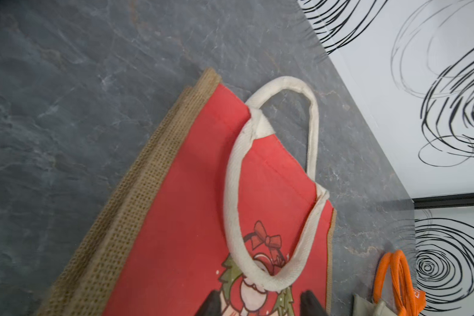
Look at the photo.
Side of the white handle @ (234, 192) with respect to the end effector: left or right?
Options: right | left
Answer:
left
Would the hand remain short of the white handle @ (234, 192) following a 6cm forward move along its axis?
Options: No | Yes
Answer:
Yes
